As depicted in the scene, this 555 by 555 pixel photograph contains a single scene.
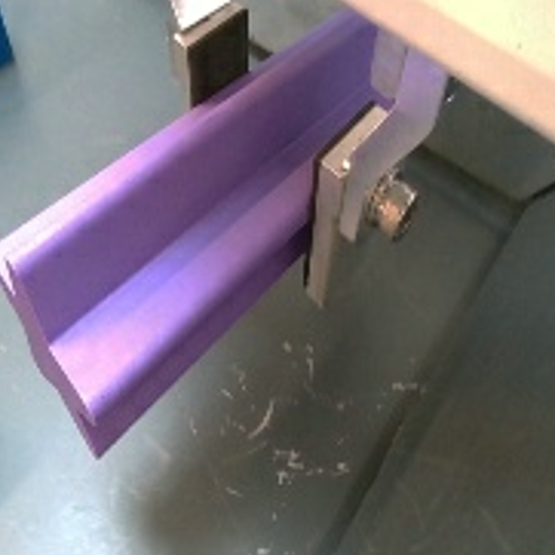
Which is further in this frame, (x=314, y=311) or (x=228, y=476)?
(x=314, y=311)

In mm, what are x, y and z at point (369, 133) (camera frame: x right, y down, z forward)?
(20, -24, 108)

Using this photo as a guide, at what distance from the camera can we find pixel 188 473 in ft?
0.52

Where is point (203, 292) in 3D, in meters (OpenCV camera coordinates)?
(-0.016, 0.003, 0.104)

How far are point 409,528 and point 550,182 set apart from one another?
0.14 meters

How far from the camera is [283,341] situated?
18.6 cm

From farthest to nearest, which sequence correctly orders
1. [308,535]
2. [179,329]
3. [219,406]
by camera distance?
1. [219,406]
2. [308,535]
3. [179,329]

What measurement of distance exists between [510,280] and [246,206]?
11.5cm

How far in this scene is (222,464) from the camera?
0.16m

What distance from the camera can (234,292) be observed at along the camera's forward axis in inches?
4.32

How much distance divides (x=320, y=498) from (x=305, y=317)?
0.183ft

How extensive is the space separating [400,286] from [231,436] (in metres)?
0.09

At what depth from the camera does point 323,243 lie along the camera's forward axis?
115 mm

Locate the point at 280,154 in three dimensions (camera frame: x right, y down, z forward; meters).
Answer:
(0.001, -0.025, 0.130)

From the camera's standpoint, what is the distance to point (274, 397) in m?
0.17

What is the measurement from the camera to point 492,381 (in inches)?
5.94

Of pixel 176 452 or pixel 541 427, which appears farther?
pixel 176 452

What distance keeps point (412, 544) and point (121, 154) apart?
0.19m

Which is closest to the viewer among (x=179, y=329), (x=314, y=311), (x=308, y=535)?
(x=179, y=329)

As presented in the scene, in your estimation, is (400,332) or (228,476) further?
(400,332)

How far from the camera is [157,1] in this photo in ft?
1.02

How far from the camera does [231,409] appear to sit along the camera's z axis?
0.17 meters
